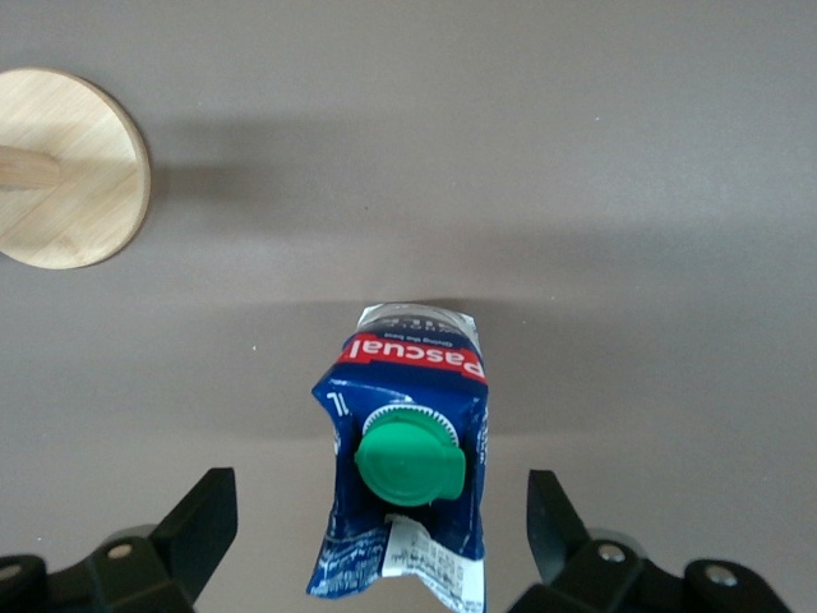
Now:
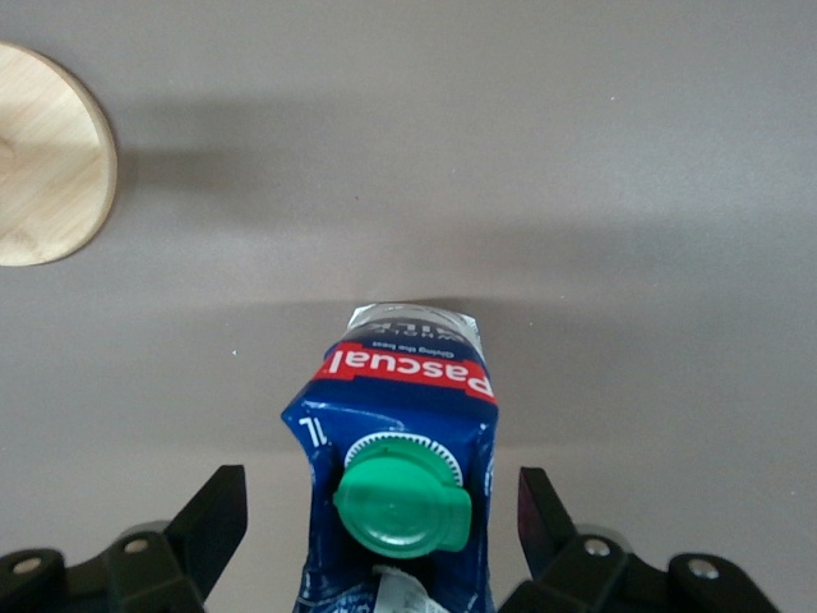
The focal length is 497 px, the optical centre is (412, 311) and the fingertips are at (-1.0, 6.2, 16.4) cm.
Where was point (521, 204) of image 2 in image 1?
[515, 214]
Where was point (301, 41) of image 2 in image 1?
[316, 66]
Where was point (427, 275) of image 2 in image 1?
[429, 278]
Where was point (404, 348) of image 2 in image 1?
[410, 338]
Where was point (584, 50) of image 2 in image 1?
[572, 74]
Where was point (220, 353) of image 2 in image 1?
[241, 348]
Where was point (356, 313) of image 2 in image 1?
[366, 312]
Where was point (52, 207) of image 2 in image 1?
[93, 216]
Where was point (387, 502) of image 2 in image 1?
[398, 460]
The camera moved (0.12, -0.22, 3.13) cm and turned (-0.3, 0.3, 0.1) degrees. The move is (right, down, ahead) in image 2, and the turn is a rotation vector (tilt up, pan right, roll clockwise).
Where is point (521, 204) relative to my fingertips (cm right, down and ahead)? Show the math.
Same point in image 1: (515, 214)
Lens distortion: small
Without the rotation = (515, 214) rotated by (0.3, -0.3, -0.1) degrees = (512, 211)
Shift in x = 512 − 521 = -9 px, too small to triangulate
Estimated depth ≈ 30.0 cm
Right of the camera = (x − centre x) × depth ÷ focal length = (521 − 412) × 30.0 ÷ 497 = 6.6 cm
Down from the camera = (y − centre y) × depth ÷ focal length = (204 − 311) × 30.0 ÷ 497 = -6.5 cm
Offset = (right, down, depth) − fingertips = (6.6, -6.5, 30.0) − (-1.0, 6.2, 16.4) = (7.6, -12.7, 13.6) cm
Would the fingertips close on that exact spot? no
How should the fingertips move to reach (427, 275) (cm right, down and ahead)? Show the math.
Same point in image 1: (429, 278)
Lens distortion: small
Without the rotation = (429, 278) rotated by (0.3, -0.3, -0.1) degrees = (426, 275)
Shift in x = 426 − 427 = -1 px, too small to triangulate
Estimated depth ≈ 30.7 cm
Right of the camera = (x − centre x) × depth ÷ focal length = (427 − 412) × 30.7 ÷ 497 = 0.9 cm
Down from the camera = (y − centre y) × depth ÷ focal length = (275 − 311) × 30.7 ÷ 497 = -2.2 cm
Offset = (right, down, depth) − fingertips = (0.9, -2.2, 30.7) − (-1.0, 6.2, 16.4) = (1.9, -8.4, 14.3) cm
Would the fingertips close on that exact spot? no
